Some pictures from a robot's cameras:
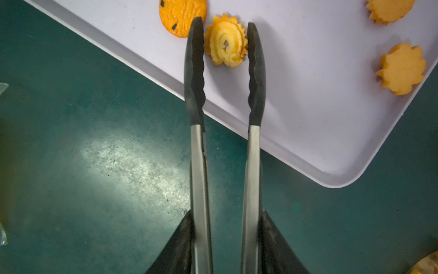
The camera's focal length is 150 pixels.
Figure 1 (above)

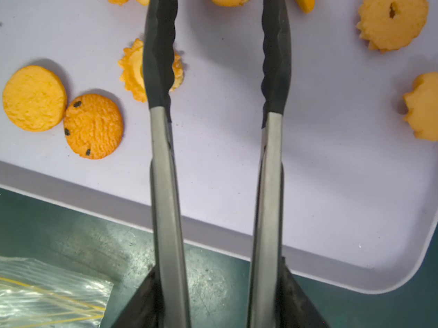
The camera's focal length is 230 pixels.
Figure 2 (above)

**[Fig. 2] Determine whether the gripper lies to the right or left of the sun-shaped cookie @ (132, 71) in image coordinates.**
Right

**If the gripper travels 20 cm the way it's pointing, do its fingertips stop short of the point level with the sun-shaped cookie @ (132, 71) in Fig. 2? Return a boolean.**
False

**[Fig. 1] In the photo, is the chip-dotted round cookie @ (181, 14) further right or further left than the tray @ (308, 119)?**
Left

